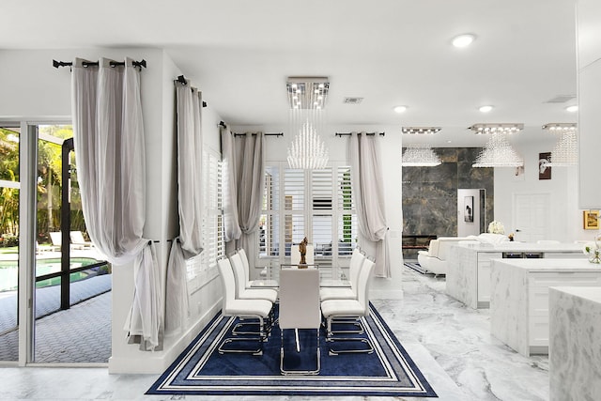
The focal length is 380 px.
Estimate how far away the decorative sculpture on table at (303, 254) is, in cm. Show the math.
Endpoints: (304, 237), (302, 267)
Actual size ≈ 33.9 cm
Apparent size = √((304 - 302)² + (267 - 237)²) = 30 px
Distance = focal length · actual size / apparent size = 380 · 33.9 / 30 = 429.4 cm
